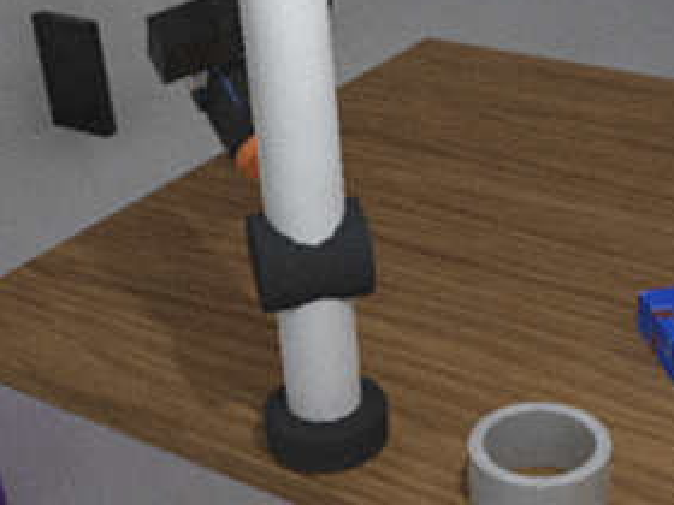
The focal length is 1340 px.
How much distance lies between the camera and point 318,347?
0.924 m

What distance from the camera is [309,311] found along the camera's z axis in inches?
35.86

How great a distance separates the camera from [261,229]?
889 millimetres

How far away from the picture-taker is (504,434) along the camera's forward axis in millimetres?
923

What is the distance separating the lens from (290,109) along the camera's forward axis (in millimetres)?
841
